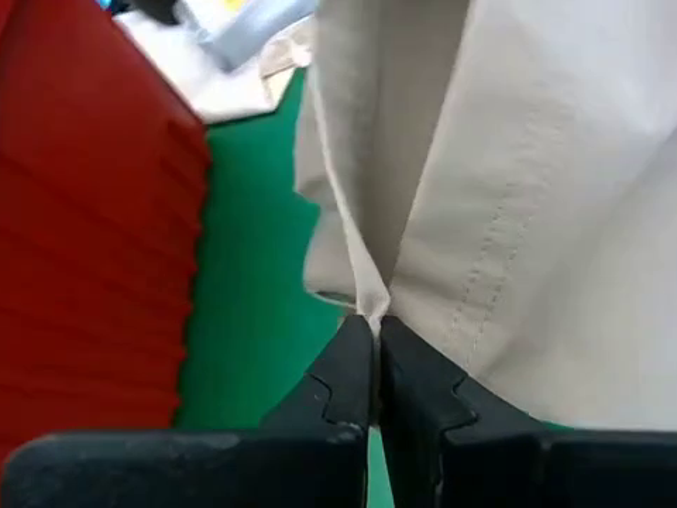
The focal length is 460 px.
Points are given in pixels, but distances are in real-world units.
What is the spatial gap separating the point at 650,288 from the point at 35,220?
29.9 cm

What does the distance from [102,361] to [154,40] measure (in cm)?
37.1

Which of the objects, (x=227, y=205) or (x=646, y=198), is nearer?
(x=646, y=198)

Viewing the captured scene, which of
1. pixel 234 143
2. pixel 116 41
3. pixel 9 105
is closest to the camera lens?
pixel 9 105

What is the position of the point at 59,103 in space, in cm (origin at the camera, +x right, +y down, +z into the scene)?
(-13.9, -7.5, 22.4)

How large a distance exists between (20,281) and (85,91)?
0.11 metres

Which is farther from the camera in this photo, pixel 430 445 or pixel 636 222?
pixel 636 222

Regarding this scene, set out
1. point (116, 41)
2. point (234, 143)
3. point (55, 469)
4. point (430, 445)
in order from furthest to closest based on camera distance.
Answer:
1. point (234, 143)
2. point (116, 41)
3. point (430, 445)
4. point (55, 469)

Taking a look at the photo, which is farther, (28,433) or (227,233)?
(227,233)

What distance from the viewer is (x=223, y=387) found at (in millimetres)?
307

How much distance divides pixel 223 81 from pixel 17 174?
0.25 meters

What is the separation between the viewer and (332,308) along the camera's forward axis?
299 mm

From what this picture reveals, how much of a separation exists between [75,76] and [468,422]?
0.26 m

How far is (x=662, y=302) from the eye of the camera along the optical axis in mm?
226

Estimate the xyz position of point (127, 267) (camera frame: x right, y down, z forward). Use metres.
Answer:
(-0.125, 0.008, 0.267)

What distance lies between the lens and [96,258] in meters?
0.24

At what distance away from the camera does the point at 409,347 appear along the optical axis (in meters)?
0.09

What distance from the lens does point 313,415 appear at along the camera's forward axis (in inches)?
2.41

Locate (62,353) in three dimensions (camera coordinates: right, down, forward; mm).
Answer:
(-134, 48, 217)

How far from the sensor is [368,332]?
9.5cm

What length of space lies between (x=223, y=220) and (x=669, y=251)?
0.954 ft

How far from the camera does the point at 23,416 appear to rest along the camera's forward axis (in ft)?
0.63

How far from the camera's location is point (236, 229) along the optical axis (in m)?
0.35
